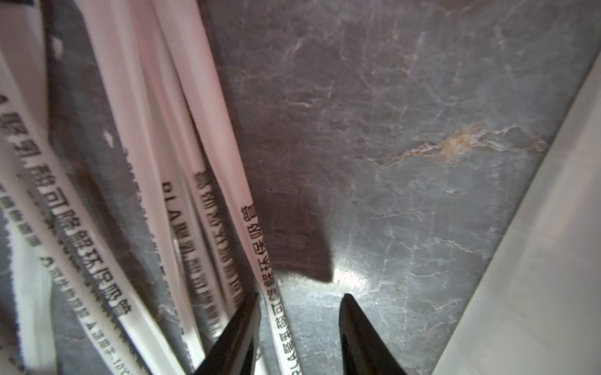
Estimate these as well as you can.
| lens-to-spot at pixel (x=516, y=168) distance | 103 mm |
| lens-to-spot at pixel (x=103, y=62) distance | 64 mm |
| lens-to-spot at pixel (x=266, y=307) distance | 102 mm |
| lens-to-spot at pixel (x=362, y=62) distance | 82 mm |
